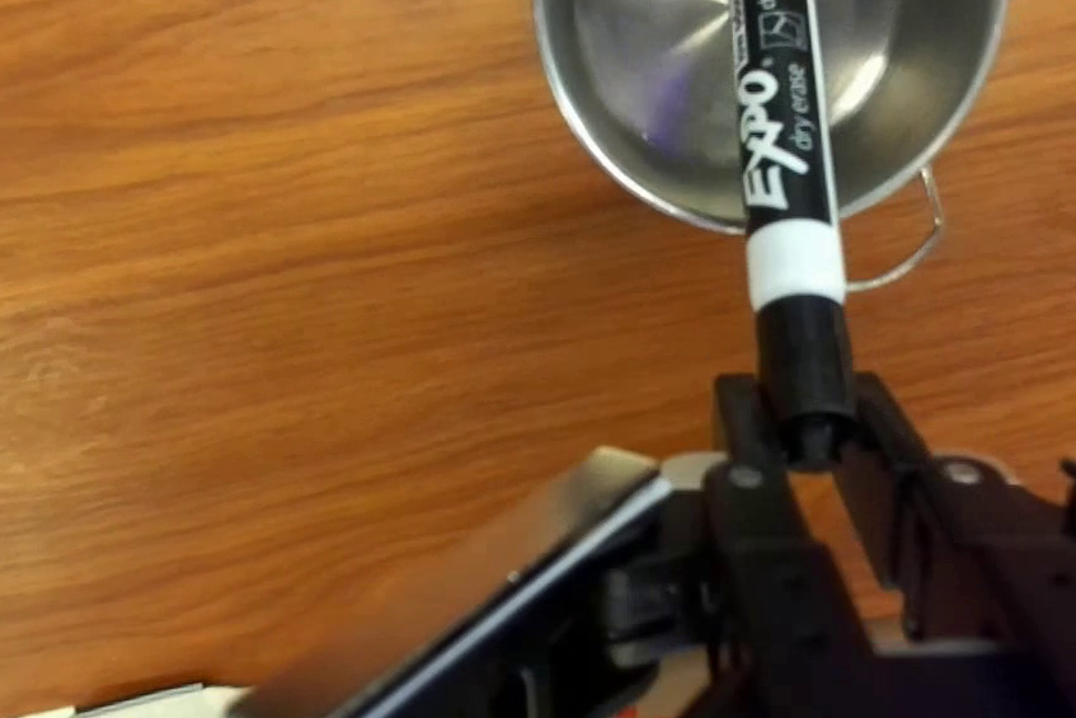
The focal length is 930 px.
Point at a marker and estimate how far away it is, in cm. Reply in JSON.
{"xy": [786, 168], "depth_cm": 16.6}
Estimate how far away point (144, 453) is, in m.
0.294
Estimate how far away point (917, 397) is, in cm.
29.5
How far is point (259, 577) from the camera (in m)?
0.310
